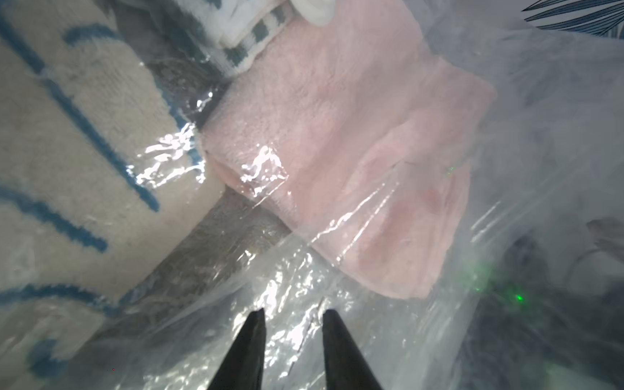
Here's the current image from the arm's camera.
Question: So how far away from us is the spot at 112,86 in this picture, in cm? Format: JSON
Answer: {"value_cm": 7.4}

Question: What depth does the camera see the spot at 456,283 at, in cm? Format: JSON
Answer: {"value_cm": 23.0}

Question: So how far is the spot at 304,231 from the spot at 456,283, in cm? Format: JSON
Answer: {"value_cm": 16.7}

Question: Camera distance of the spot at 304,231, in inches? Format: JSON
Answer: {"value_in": 5.7}

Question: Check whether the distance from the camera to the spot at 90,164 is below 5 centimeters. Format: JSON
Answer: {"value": false}

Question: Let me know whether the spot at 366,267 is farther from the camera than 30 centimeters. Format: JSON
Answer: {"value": false}

